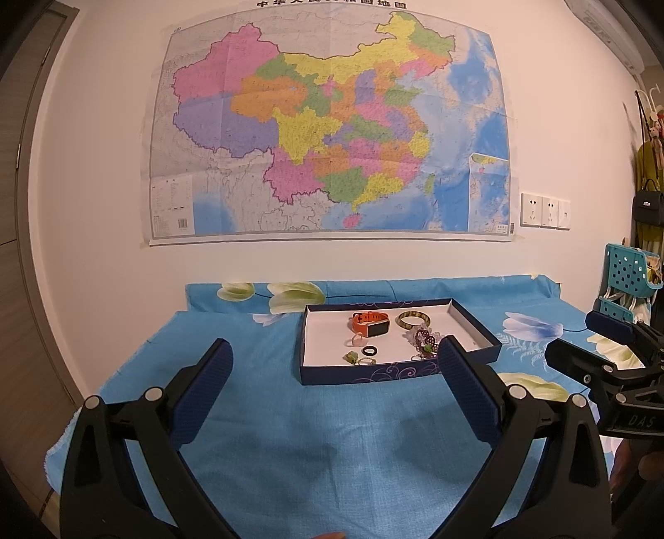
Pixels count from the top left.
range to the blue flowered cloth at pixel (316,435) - 0.224m
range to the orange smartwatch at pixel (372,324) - 0.409m
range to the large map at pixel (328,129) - 0.474m
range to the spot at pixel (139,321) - 0.579m
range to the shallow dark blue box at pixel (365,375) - 0.304m
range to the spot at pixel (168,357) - 0.325m
